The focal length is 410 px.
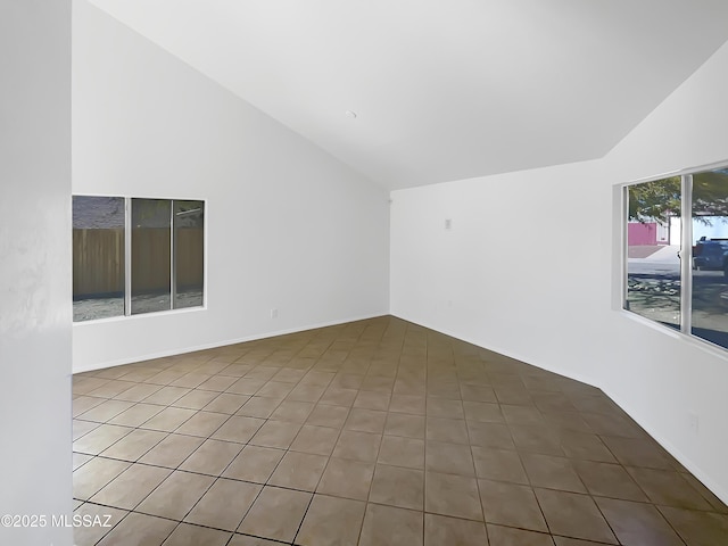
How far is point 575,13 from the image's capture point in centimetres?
231

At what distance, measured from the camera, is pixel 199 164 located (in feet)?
16.3

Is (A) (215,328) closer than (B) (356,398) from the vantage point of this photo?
No

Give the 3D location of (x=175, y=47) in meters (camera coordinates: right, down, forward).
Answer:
(-2.08, -2.50, 4.50)

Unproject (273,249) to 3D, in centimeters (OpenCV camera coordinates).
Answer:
(-126, -32, 566)

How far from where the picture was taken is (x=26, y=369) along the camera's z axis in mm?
1238

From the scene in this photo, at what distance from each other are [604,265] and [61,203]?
159 inches

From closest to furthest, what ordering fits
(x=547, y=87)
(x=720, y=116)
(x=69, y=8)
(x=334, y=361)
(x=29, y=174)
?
(x=29, y=174), (x=69, y=8), (x=720, y=116), (x=547, y=87), (x=334, y=361)

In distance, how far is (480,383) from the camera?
4.02m

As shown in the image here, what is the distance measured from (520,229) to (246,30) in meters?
3.49

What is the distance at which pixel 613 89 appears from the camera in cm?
288

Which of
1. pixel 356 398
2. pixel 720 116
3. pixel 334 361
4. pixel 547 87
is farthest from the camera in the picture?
pixel 334 361

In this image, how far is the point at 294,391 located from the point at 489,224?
3.11 metres

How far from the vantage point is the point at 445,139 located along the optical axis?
14.7 ft

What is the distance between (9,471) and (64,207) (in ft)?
2.90

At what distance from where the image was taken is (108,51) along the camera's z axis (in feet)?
14.0

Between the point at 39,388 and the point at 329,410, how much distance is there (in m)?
2.39

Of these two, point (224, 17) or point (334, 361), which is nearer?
point (224, 17)

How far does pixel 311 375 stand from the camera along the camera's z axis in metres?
4.26

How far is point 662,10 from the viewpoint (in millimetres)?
2117

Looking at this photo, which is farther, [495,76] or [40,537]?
[495,76]

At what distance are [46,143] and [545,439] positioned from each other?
3.30 metres

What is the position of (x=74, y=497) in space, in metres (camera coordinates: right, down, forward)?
(-1.62, 1.25, 2.27)
